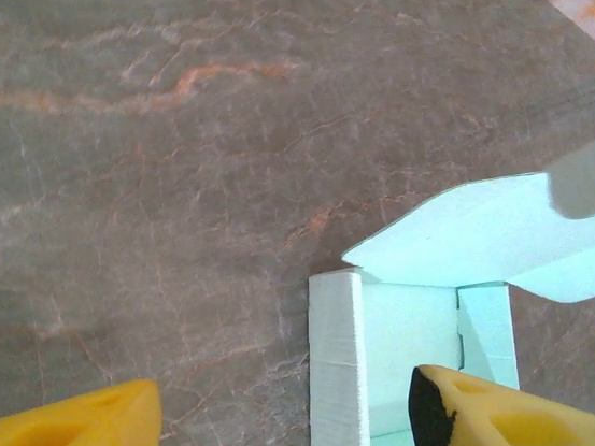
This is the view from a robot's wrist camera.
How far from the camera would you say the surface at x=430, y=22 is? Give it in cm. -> Roughly 38.7 cm from the viewpoint.
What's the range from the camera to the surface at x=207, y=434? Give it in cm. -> Roughly 20.5 cm from the viewpoint.
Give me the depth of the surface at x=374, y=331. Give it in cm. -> 28.1 cm, roughly.
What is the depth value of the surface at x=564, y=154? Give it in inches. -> The camera is 20.0 in from the surface at x=564, y=154.
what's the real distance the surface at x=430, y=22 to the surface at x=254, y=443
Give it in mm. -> Approximately 370 mm.
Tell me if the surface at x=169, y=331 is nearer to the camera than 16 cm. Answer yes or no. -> No
